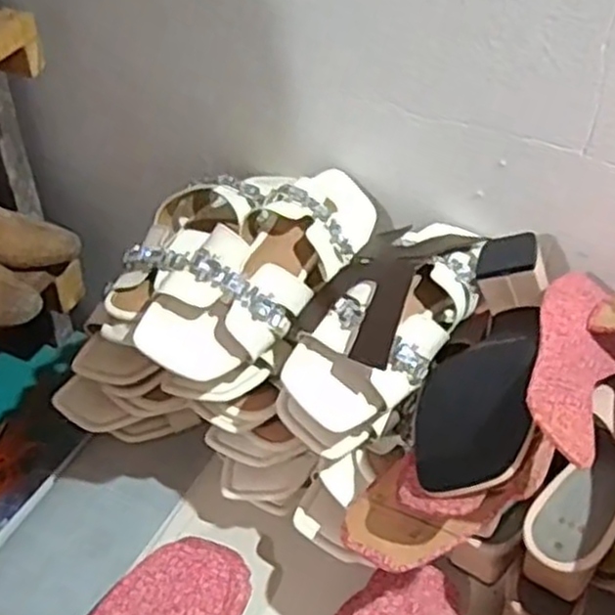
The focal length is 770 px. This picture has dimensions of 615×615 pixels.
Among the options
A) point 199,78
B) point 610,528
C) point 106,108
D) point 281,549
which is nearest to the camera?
point 610,528

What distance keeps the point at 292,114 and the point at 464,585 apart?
17.55 inches

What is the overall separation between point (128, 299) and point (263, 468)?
0.18 metres

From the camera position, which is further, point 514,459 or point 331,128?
point 331,128

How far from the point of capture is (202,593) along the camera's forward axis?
0.58m

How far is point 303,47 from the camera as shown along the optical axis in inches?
26.92

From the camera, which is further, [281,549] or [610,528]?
[281,549]

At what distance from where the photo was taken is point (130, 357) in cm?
67.6

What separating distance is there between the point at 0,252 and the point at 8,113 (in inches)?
5.73

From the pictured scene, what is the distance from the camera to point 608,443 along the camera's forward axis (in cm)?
57.2

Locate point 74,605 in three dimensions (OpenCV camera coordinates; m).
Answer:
(-0.185, 0.238, 0.600)

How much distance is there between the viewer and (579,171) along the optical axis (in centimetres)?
63.3

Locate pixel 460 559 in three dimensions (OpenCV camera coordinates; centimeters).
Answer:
(13.0, 21.5, 64.3)

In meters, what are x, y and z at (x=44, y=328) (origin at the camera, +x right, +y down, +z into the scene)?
(-0.346, 0.029, 1.020)

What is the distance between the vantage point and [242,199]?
26.94 inches

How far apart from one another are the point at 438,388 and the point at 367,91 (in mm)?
277

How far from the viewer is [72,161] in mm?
908

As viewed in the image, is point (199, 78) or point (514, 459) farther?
point (199, 78)

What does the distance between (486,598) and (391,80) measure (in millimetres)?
437

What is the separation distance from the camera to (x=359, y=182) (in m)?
0.73

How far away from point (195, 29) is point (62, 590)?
1.677ft

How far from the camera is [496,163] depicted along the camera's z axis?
65.8 centimetres

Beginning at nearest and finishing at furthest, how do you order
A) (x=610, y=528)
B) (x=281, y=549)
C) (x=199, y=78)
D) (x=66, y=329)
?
(x=610, y=528), (x=281, y=549), (x=199, y=78), (x=66, y=329)
